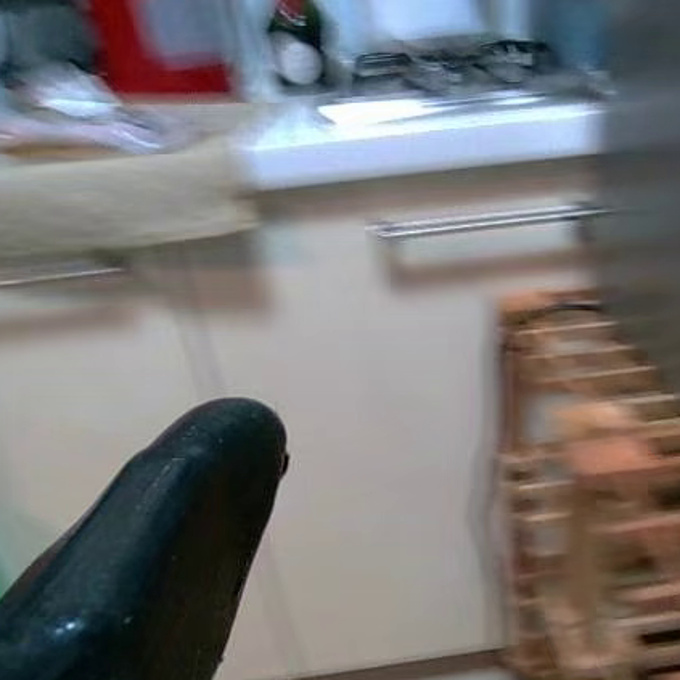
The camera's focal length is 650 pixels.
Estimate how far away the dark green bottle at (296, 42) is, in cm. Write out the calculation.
Physical size ≈ 7.0 cm
Edge pixels: (270, 44), (323, 41)
Size in pixels = √((323 - 270)² + (44 - 41)²) = 53 px
Depth = focal length · physical size / size in pixels = 650 · 7.0 / 53 = 85.8 cm
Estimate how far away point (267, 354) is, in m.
0.643
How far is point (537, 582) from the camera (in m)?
0.801
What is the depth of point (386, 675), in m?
0.956
